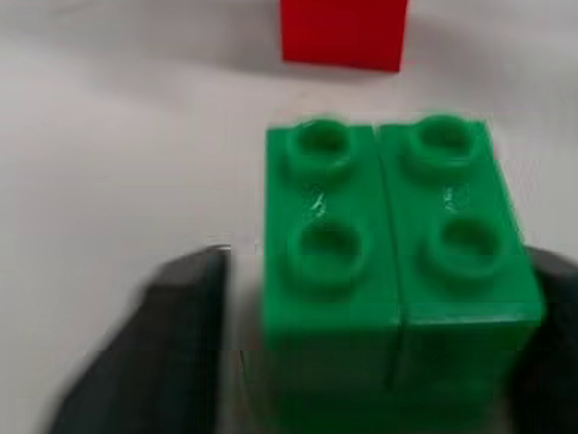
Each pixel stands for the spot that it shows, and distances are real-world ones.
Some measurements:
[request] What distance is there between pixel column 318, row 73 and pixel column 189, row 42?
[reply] 36 mm.
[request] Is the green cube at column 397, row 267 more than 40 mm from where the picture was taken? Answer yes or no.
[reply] Yes.
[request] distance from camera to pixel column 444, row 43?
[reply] 154 mm.
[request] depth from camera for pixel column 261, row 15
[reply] 164 mm.
